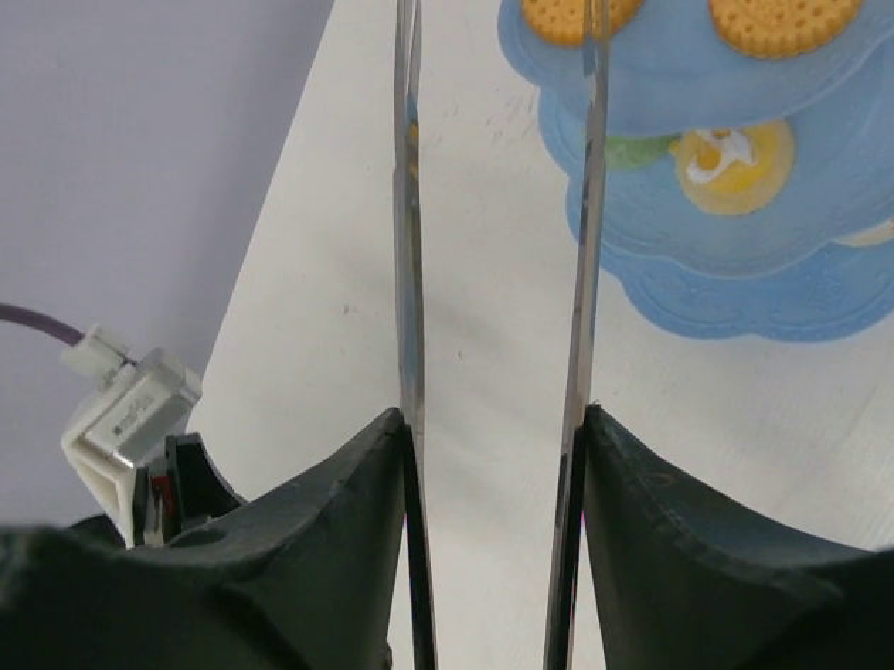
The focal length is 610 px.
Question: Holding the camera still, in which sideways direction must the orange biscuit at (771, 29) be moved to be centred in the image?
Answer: left

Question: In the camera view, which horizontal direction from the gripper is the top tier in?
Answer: right

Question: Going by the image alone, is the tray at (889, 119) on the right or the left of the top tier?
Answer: right

